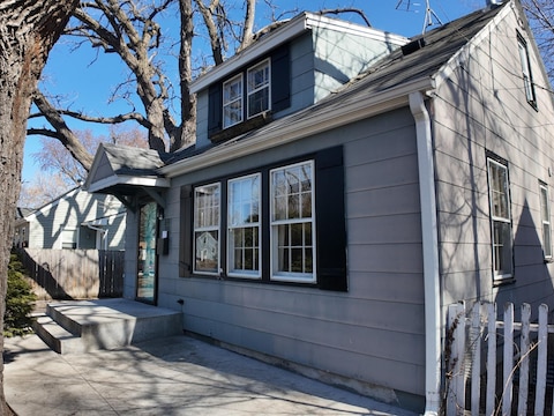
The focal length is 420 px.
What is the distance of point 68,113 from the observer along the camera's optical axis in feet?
47.6

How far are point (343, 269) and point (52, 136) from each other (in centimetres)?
1241

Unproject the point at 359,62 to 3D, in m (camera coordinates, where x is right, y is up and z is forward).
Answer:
(1.35, 2.39, 7.10)

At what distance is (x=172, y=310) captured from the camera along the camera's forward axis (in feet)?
24.9

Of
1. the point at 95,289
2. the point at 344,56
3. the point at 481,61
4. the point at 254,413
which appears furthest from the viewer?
the point at 95,289

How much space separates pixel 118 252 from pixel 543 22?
12.8m

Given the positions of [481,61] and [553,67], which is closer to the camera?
[481,61]

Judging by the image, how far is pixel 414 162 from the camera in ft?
14.0

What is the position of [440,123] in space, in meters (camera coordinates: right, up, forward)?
(1.65, 0.86, 4.44)

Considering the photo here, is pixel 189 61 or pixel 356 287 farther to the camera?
pixel 189 61

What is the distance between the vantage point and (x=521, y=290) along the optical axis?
20.1 ft

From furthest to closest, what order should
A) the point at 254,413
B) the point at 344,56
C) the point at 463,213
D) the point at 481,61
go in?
1. the point at 344,56
2. the point at 481,61
3. the point at 463,213
4. the point at 254,413

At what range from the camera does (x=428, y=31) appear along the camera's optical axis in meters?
7.51

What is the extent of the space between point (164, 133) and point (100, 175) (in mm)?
7917

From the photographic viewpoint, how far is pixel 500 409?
159 inches

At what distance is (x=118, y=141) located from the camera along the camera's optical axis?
30212mm

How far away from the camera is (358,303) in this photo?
15.0ft

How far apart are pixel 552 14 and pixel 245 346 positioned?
8.57 metres

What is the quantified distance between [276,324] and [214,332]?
1529 mm

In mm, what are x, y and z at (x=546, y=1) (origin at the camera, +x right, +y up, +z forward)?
(5228, 4016, 8664)

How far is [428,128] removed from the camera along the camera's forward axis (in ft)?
13.7

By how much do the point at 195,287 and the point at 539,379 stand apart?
4.94 metres

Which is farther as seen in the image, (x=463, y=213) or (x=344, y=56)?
(x=344, y=56)
